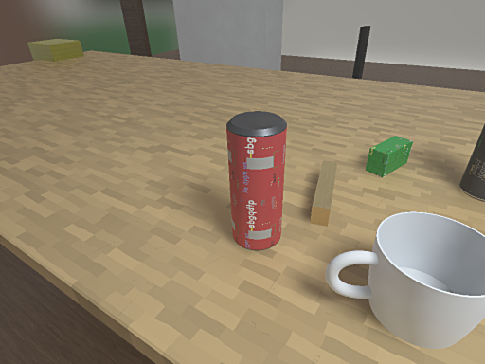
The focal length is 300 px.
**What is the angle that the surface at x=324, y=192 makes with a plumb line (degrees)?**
90

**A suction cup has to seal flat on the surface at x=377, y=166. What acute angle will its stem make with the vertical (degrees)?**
90

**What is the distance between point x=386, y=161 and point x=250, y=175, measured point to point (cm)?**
24.4

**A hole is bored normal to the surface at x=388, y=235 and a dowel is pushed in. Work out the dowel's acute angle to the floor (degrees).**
2

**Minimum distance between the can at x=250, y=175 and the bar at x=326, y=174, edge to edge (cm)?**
3.9

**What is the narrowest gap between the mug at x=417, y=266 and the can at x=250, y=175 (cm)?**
7.2

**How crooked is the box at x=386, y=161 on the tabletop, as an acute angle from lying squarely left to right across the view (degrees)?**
38

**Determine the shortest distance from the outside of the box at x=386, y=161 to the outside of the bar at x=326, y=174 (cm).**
5.2

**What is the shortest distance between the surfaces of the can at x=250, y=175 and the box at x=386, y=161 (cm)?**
18.8

